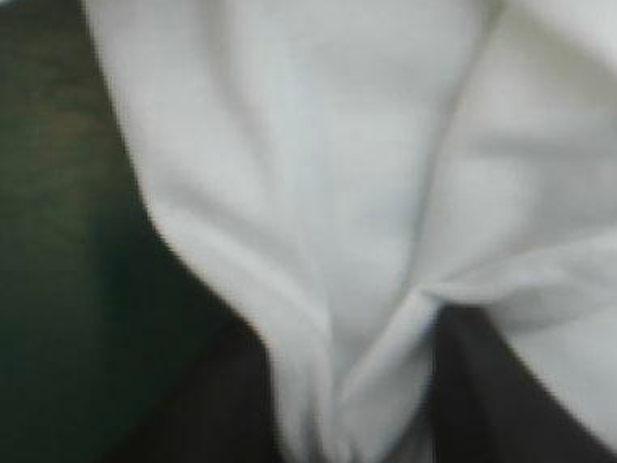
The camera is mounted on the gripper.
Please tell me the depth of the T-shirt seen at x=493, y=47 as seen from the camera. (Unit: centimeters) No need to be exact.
Around 10 cm
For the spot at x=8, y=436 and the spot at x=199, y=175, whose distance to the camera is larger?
The spot at x=8, y=436
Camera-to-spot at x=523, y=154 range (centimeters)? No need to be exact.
Around 10 cm
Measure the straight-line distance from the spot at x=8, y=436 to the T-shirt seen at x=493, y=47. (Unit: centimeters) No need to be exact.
Around 9 cm
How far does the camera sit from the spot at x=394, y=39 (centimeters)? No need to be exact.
Around 11 cm
